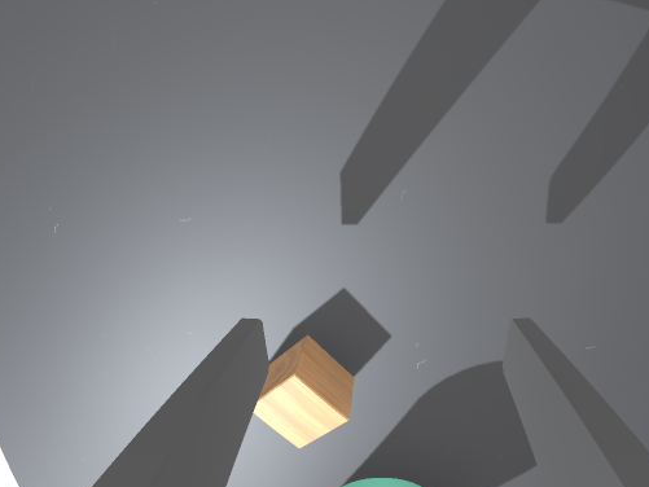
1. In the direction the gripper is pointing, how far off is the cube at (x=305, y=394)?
~1.3 centimeters
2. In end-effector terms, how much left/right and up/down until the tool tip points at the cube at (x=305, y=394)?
left by 2.7 centimeters, then down by 2.8 centimeters
